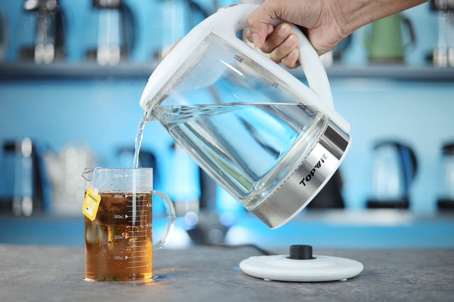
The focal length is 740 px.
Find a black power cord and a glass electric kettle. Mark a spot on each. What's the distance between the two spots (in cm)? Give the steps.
Black power cord: pixel (238, 246), depth ≈ 104.7 cm
Glass electric kettle: pixel (249, 116), depth ≈ 81.9 cm
Gap across the image ≈ 17.5 cm
Depth gap = 104.7 - 81.9 = 22.8 cm
Straight-line distance = √(gap across the image² + depth gap²) = √(17.5² + 22.8²) = 28.7 cm
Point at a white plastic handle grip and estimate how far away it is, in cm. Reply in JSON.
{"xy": [303, 47], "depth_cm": 90.6}
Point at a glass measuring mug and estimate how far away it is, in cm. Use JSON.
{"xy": [122, 225], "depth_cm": 79.9}
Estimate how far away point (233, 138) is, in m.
0.82
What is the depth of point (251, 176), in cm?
83.4
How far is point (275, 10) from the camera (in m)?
0.91
